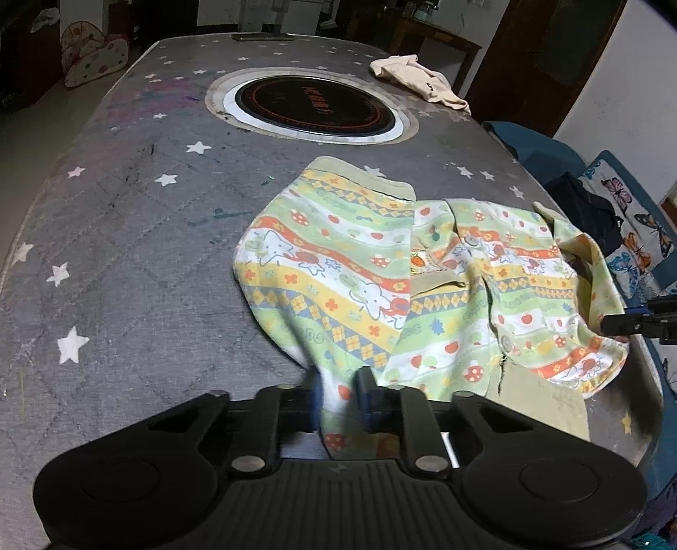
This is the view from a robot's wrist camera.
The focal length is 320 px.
distance camera the surface at (538, 112) approx. 159.3 cm
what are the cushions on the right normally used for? leaning on or sitting comfortably
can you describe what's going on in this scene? a black gripper is holding the edge of a colourful patterned piece of children's-style clothing on a long grey table with white stars. further back there's a round black panel set in the table and a cream cloth near the edge. blue seating with patterned cushions is off to the right.
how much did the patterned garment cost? can't tell its price from the photo.
I'd like the distance from the camera to the grey starred table cover at (127, 254). approx. 18.6 cm
